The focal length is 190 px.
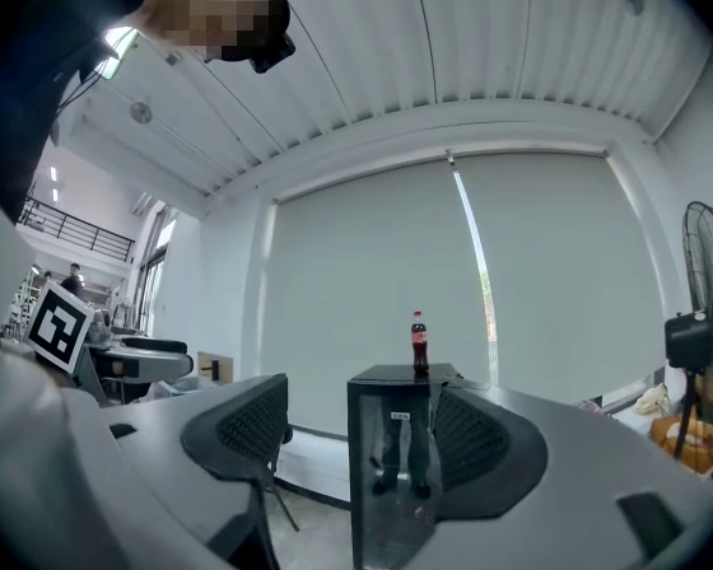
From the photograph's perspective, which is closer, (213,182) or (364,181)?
(364,181)

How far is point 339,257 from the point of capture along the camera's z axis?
55.27 inches

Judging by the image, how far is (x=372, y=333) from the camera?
3.967 ft

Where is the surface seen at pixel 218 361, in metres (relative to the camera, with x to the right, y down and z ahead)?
(-1.121, 0.628, 1.312)

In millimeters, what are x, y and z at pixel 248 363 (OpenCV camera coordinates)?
(-850, 621, 1352)

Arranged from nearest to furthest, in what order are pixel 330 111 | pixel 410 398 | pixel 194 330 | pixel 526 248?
pixel 410 398, pixel 526 248, pixel 330 111, pixel 194 330

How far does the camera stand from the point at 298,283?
58.18 inches

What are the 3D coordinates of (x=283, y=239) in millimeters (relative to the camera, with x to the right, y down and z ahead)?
(-654, -404, 1639)

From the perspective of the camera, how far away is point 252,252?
1.512m

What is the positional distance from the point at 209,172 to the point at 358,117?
1.638m

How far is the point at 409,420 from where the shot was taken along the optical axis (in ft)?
1.649

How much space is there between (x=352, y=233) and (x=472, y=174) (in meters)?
1.025

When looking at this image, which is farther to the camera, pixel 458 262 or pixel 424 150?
pixel 424 150

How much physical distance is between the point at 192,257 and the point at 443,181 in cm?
269.0

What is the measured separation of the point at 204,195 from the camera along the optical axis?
192.1cm

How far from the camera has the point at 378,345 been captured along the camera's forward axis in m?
1.181

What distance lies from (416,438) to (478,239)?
114.8 centimetres

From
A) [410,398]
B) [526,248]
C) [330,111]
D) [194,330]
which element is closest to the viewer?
[410,398]

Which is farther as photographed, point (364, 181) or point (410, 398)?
point (364, 181)

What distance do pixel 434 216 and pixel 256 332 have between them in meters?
1.632

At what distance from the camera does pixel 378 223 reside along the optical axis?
135.8 cm

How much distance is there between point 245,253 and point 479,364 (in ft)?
6.228

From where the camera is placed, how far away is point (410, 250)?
1240 mm
